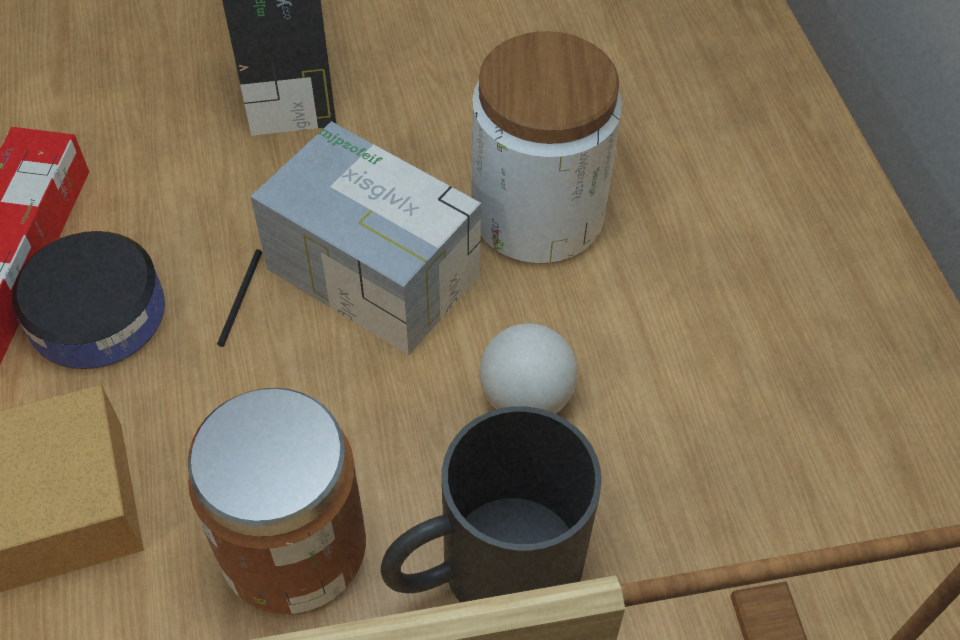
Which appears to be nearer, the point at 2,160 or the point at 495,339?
the point at 495,339

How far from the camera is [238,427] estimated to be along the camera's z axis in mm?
549

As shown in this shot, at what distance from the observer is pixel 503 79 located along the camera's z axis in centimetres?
66.4

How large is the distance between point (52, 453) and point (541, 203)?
310mm

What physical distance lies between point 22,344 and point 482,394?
285 millimetres

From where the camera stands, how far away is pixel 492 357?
64.9 cm

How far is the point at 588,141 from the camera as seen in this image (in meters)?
0.661

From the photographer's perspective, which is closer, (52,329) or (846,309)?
(52,329)

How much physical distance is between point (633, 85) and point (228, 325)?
34.6 centimetres

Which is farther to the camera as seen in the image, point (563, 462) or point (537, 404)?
point (537, 404)

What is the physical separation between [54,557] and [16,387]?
131 mm

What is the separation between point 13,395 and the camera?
68.5 centimetres

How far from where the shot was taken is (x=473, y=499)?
630 mm

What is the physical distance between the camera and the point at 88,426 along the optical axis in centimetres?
62.1

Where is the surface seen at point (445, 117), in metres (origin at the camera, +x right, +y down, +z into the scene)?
(-0.025, -0.145, 0.820)

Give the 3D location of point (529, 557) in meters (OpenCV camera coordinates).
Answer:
(0.023, 0.110, 0.532)

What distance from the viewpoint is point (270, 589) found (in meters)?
0.577

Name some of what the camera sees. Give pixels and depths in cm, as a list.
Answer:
- ball (528, 368): 63.7 cm
